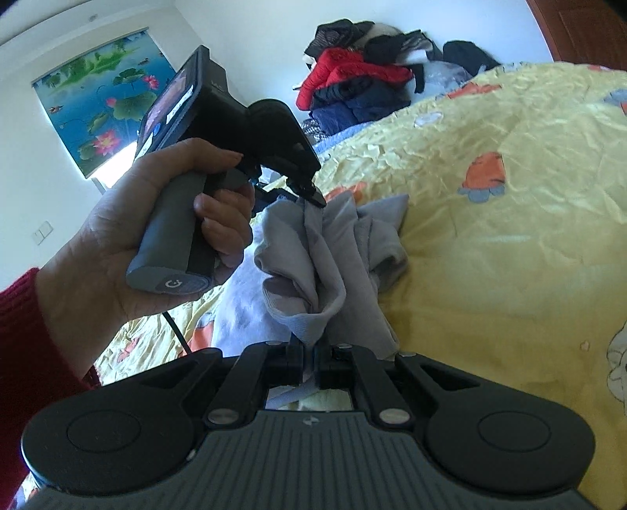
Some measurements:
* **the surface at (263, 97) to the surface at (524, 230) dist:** 289.4 centimetres
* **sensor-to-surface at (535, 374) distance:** 9.3 centimetres
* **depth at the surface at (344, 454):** 4.6 centimetres
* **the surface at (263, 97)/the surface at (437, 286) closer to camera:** the surface at (437, 286)
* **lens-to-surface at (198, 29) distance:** 220.3 centimetres
